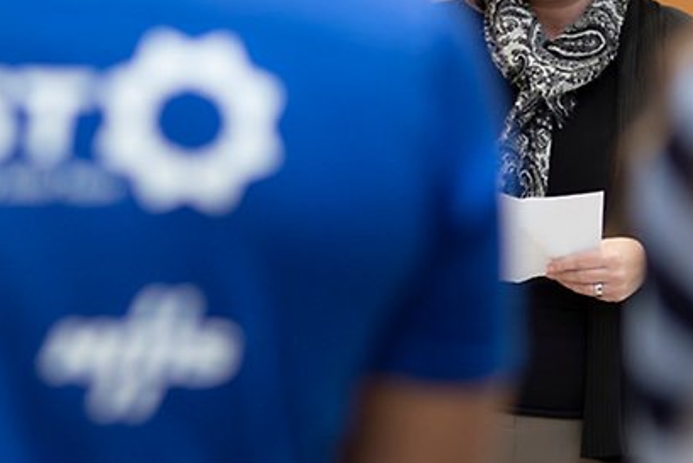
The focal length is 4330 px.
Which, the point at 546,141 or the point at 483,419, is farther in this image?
the point at 546,141

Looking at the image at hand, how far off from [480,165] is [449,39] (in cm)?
8

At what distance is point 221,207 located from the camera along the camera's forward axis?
7.27 feet

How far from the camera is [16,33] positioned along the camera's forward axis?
87.9 inches

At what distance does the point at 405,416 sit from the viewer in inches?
96.5

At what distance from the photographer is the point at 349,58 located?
2.26 m

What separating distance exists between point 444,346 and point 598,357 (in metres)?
3.86

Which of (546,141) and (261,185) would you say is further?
(546,141)

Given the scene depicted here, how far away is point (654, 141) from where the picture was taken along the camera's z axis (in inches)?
82.7

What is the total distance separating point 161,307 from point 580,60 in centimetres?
422

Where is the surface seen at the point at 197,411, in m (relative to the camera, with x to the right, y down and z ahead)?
(-0.08, 0.09, 2.26)

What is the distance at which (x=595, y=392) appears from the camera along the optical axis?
6.25 m

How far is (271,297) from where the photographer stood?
2254 millimetres

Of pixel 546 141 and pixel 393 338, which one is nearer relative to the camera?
pixel 393 338

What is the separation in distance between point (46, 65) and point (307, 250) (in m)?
0.17

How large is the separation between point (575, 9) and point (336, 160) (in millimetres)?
4337

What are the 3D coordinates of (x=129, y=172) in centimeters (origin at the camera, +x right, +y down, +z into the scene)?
(-11, -3, 220)

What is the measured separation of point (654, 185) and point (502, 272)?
1.27ft

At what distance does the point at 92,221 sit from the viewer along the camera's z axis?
7.24ft

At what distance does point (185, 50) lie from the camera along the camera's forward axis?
2.22 meters

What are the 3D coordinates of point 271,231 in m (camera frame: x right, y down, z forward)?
(-0.04, 0.00, 2.23)
